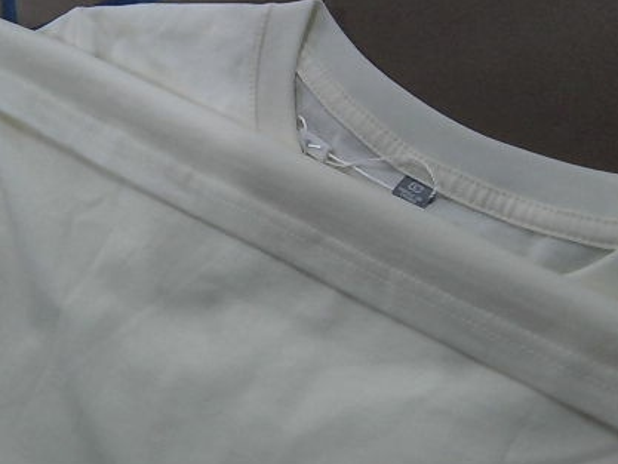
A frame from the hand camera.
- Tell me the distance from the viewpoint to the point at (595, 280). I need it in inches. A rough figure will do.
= 10
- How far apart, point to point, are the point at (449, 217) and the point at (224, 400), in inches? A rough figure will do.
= 5
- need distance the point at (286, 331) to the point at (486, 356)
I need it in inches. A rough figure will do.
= 3
